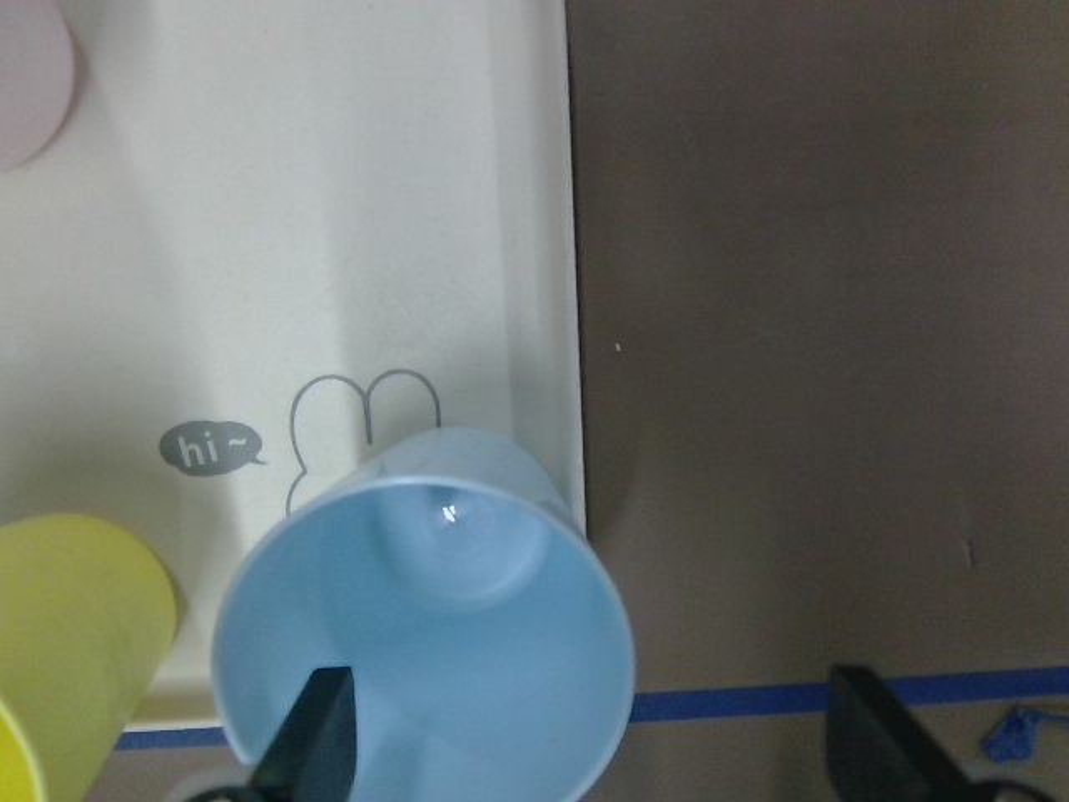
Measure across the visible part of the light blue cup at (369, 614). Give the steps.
Real size ~ 8.0 cm
Opposite edges: (221, 614), (625, 614)
Size in pixels = 625 - 221 = 404 px
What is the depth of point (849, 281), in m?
0.21
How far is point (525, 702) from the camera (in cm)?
17.9
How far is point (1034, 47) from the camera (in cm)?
19.5
